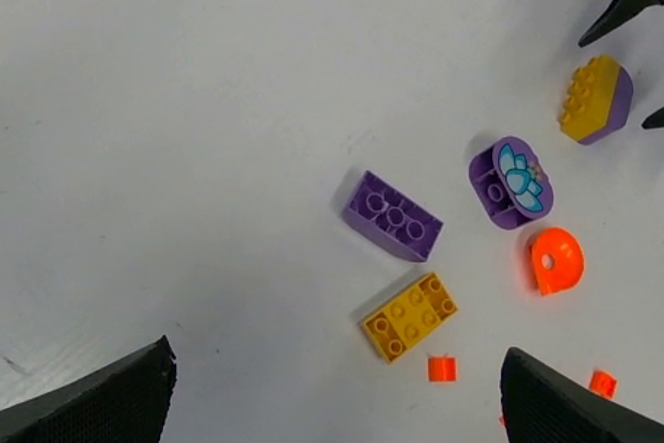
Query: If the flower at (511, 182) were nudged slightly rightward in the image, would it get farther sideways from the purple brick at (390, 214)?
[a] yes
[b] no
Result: [a] yes
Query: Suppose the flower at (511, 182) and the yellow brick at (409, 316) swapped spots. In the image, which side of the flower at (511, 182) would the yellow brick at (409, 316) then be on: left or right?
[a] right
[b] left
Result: [a] right
